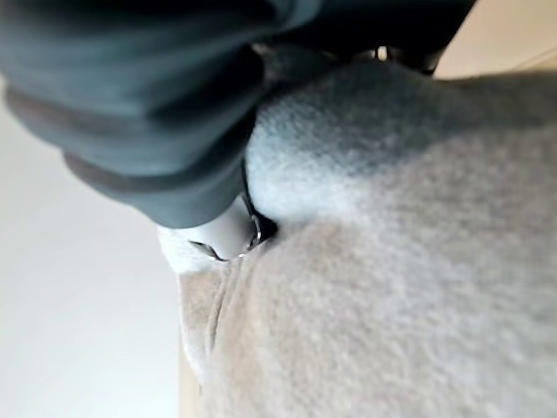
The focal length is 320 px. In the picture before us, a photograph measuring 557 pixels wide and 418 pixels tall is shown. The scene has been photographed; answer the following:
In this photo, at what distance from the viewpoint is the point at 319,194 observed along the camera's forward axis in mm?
84

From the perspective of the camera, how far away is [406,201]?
0.237 feet

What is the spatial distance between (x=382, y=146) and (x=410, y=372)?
0.159 feet

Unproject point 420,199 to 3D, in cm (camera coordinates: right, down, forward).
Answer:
(3.1, -0.2, 7.1)

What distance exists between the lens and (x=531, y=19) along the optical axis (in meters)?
0.346

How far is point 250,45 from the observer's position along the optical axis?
65mm

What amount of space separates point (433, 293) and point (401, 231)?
0.047ft

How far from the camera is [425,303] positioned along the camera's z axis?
0.066 metres

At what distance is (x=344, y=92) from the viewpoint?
77 mm

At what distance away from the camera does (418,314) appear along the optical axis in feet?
0.218

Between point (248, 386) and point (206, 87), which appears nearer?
point (206, 87)

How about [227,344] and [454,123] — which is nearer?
[454,123]

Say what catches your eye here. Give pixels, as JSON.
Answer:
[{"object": "cloth", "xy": [416, 282]}]

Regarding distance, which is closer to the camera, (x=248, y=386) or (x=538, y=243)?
(x=538, y=243)

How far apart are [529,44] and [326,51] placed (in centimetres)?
38.9

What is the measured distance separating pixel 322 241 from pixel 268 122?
34 mm

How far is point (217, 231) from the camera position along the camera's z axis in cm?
8.9

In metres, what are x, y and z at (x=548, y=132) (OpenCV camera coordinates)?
(0.049, -0.014, 0.059)
